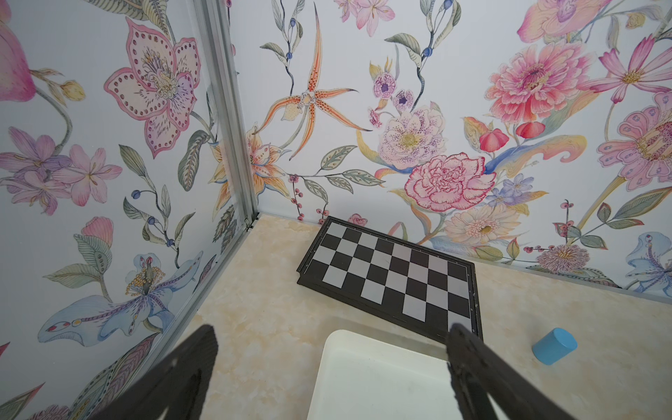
<question>The black-and-grey chequered board at x=411, y=285 or the small blue cylinder: which is more compact in the real world?</question>
<answer>small blue cylinder</answer>
<question>In the photo, does the black-and-grey chequered board at x=411, y=285 lie right or left of the small blue cylinder?</question>
<answer>left</answer>
